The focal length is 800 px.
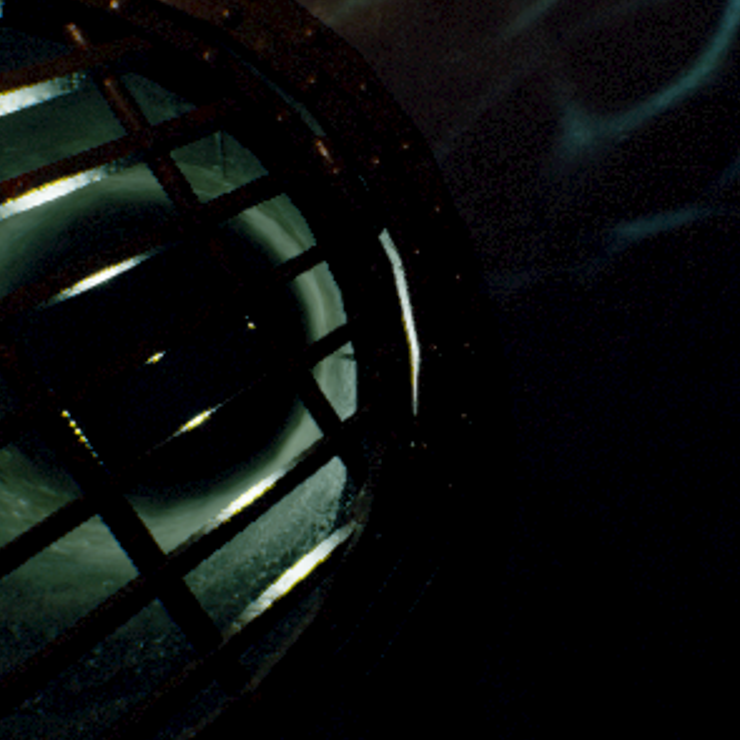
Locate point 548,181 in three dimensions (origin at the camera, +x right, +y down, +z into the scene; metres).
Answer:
(0.66, -0.69, 2.83)

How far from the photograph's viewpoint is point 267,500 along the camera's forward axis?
8.85 feet

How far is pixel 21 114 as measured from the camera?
4.25 meters

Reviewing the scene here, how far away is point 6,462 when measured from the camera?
6531 millimetres

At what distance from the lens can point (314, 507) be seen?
4.31 metres

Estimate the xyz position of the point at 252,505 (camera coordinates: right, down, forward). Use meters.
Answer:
(-0.35, 0.42, 2.67)

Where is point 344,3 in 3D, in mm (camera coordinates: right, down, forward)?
(-76, -1326, 2841)

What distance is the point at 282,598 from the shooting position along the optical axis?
8.74 feet

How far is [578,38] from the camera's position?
2608 millimetres

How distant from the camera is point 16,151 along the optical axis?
4.79 metres

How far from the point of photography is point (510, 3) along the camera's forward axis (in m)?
2.66

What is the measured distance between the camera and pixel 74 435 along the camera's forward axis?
8.23 ft
